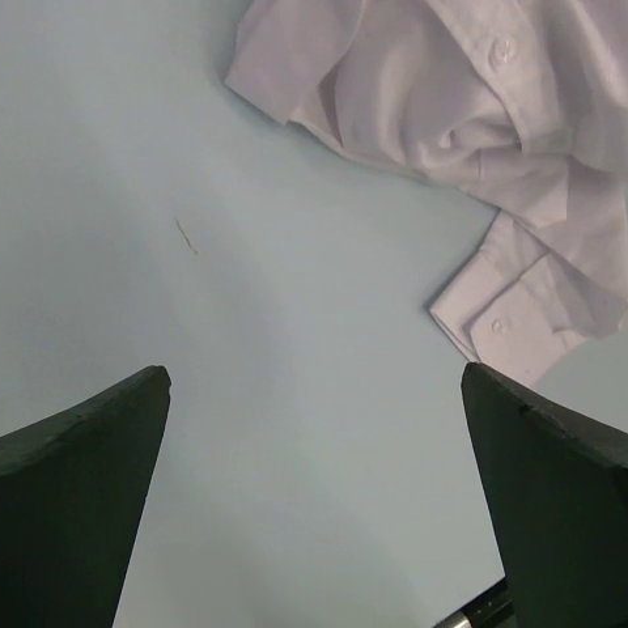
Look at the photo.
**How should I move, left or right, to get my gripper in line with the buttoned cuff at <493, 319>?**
right

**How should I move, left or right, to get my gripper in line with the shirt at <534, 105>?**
right

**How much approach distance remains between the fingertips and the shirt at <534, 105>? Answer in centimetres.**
The shirt at <534, 105>: 15.1 centimetres.

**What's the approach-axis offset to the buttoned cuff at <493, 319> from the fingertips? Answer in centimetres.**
Looks like 14.3 centimetres.

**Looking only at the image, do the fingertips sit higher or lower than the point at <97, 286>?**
The fingertips are lower in the image.

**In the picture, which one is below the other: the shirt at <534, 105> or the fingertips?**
In the picture, the fingertips are below the shirt at <534, 105>.

